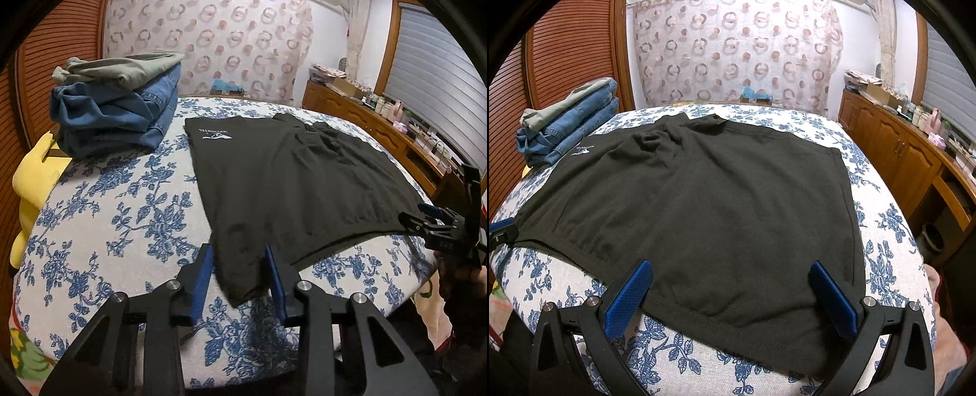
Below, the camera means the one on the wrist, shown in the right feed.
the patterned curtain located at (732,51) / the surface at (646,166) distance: 200.2 cm.
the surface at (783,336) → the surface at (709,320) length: 5.0 cm.
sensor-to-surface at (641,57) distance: 150.7 cm.
